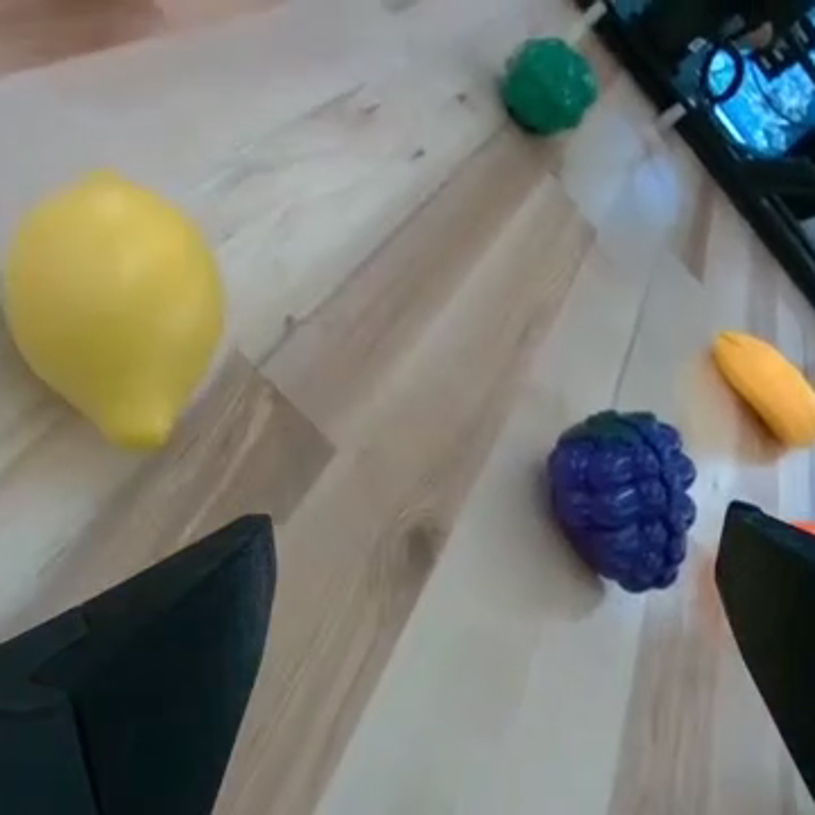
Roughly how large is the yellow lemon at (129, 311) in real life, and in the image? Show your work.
Actual span ≈ 4.5 cm
Edges: (24, 220), (202, 374)
Span in the image = sqrt((202 - 24)^2 + (374 - 220)^2) = 235 px
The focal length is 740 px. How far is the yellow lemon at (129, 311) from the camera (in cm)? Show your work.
Distance = focal length * actual span / span in the image = 740 * 4.5 / 235 = 14.2 cm
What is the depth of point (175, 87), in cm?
23.2
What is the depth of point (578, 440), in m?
0.254
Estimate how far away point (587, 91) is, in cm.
39.4
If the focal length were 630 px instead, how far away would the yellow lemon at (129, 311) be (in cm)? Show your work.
Distance = focal length * actual span / span in the image = 630 * 4.5 / 235 = 12.1 cm
